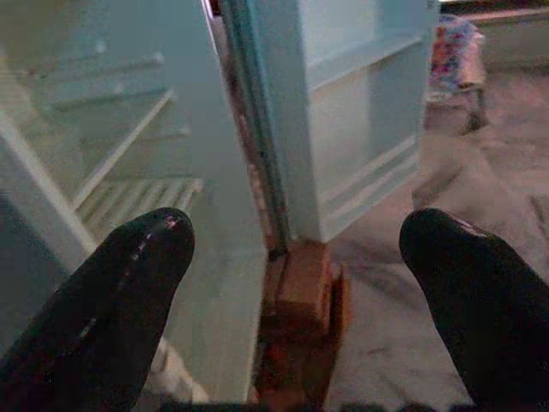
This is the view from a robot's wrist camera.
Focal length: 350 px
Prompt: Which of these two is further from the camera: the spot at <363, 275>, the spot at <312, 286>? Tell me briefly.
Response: The spot at <363, 275>.

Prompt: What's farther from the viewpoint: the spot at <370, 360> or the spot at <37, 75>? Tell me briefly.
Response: The spot at <370, 360> is the more distant one.

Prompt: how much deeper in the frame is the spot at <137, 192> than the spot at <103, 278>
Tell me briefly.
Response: Just about 0.522 metres.

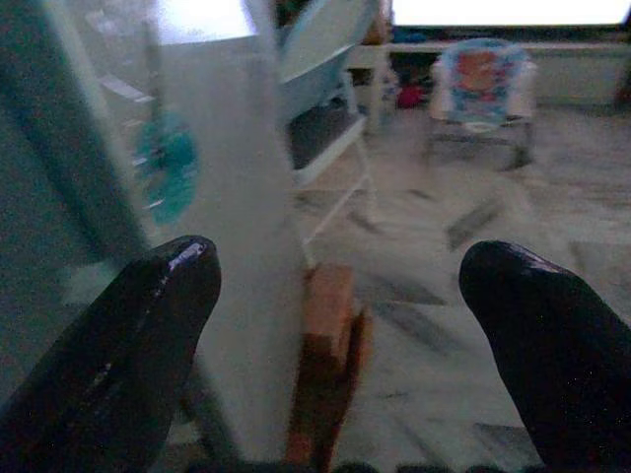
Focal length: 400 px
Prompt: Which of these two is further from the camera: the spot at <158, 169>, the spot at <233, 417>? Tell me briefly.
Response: The spot at <233, 417>.

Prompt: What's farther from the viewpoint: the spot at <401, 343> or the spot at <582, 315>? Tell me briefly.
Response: The spot at <401, 343> is the more distant one.

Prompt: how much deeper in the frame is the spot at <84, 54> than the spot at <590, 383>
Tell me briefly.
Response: Just about 0.122 metres.

